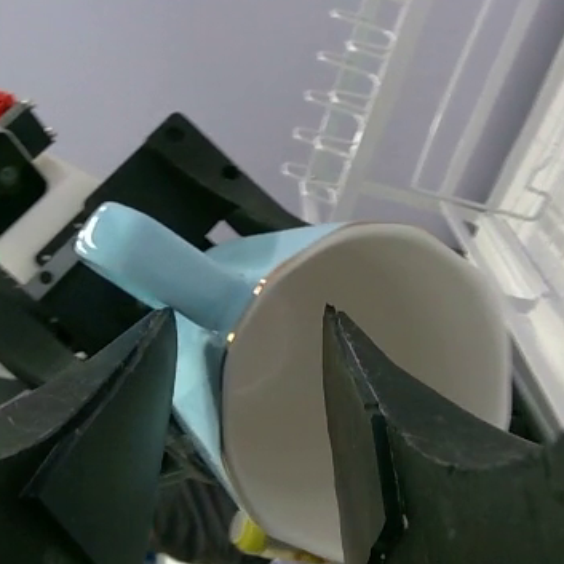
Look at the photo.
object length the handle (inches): 1.6
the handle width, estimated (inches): 0.7
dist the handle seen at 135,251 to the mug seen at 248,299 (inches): 1.1
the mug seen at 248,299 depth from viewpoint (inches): 5.6
